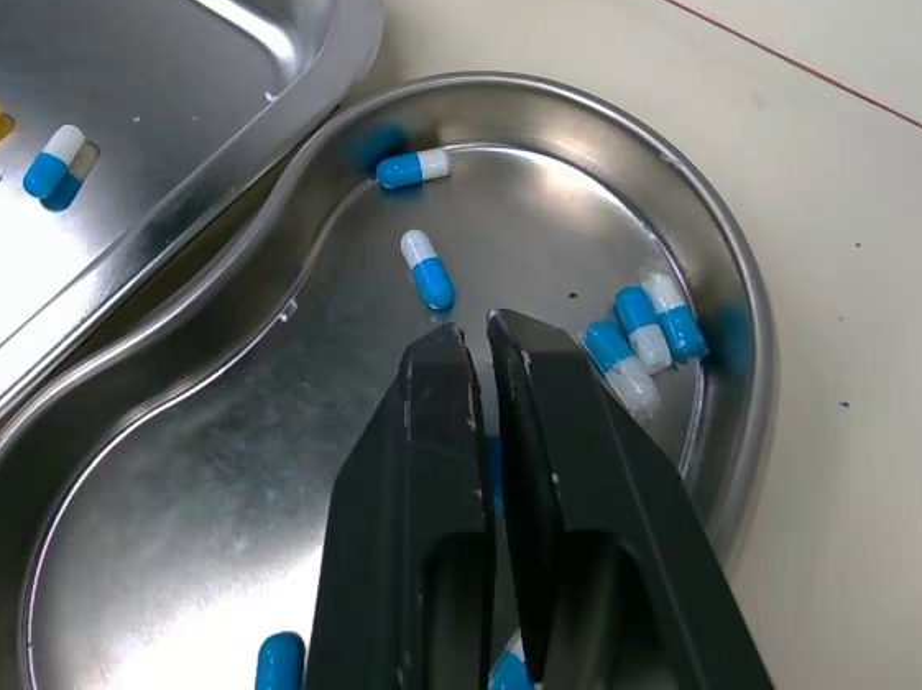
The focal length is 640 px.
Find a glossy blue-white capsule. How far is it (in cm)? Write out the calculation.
Location: (676, 319)
Edges: (656, 273), (693, 359)
Size in pixels = √((693 - 656)² + (359 - 273)²) = 94 px
True size ≈ 2.1 cm
Depth = focal length × true size / size in pixels = 640 × 2.1 / 94 = 14.3 cm
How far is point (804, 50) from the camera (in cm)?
17.8
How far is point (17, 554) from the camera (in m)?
0.12
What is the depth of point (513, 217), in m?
0.16
